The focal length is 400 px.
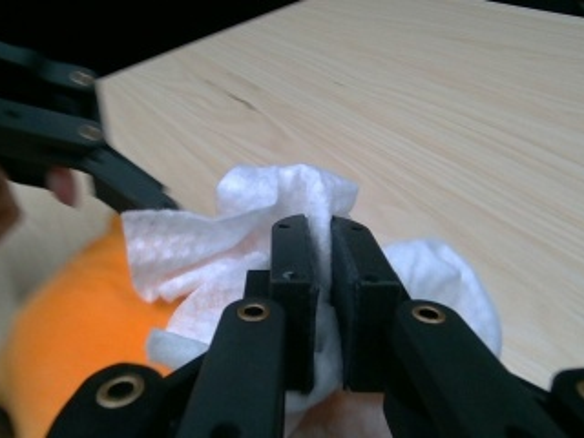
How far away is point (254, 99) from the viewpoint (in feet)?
1.21

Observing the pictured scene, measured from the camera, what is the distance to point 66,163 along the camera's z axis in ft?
0.43

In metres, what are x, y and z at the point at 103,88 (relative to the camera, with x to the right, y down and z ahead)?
(-0.210, -0.145, 0.431)

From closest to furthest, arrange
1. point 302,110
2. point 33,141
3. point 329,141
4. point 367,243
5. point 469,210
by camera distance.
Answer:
point 367,243, point 33,141, point 469,210, point 329,141, point 302,110

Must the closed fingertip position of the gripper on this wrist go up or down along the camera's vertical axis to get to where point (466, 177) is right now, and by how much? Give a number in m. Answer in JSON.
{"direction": "up", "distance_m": 0.033}

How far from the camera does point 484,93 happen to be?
0.33 meters

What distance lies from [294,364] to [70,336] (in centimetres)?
5.6

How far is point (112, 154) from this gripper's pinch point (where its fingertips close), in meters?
0.07

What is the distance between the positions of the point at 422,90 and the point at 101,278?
0.32 metres

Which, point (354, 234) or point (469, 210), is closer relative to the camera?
point (354, 234)

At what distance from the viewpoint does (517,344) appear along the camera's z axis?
7.11 inches

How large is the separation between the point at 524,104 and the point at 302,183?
0.921 ft

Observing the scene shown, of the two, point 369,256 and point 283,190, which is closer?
point 369,256

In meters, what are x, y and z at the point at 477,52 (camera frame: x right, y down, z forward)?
(0.178, -0.161, 0.386)

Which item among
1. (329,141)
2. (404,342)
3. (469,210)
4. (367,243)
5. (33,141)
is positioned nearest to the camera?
(404,342)

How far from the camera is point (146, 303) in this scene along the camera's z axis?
10.1 cm

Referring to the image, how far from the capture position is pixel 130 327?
0.10 meters

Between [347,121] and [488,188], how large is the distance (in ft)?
0.40

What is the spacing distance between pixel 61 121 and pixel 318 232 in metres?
0.10

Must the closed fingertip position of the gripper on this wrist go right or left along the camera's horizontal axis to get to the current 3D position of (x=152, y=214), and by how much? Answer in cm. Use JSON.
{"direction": "left", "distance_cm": 4.1}

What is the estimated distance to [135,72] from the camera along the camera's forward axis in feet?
1.49

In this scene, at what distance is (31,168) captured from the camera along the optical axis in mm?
145

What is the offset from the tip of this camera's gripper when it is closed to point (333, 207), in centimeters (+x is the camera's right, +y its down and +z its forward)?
(0.7, -1.0, 0.4)

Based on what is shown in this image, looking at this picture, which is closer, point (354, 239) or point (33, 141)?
point (354, 239)

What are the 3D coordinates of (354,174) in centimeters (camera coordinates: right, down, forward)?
(4.3, -3.1, 27.6)

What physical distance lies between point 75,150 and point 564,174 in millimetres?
274

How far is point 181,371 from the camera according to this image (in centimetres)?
6.3
